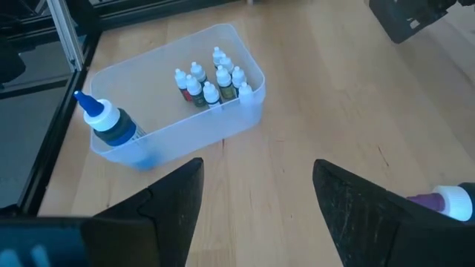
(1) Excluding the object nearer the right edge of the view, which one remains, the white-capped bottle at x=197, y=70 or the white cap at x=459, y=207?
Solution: the white-capped bottle
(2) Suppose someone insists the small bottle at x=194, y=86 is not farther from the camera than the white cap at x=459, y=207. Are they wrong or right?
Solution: wrong
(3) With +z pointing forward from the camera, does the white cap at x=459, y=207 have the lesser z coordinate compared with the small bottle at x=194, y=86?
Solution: yes
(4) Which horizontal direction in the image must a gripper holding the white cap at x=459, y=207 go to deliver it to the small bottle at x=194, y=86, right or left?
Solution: left
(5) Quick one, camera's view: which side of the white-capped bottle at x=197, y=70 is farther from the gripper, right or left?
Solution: left
